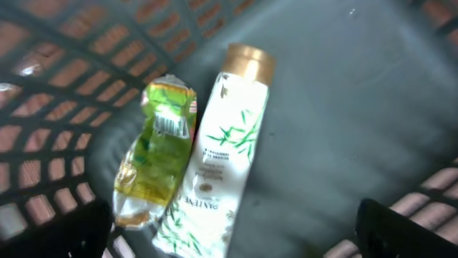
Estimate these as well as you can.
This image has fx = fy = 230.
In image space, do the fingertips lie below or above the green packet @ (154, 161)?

below

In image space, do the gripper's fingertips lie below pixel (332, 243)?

no

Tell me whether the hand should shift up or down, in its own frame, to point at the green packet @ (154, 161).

down

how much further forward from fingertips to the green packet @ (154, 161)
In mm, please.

90 mm

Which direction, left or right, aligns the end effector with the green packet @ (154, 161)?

left

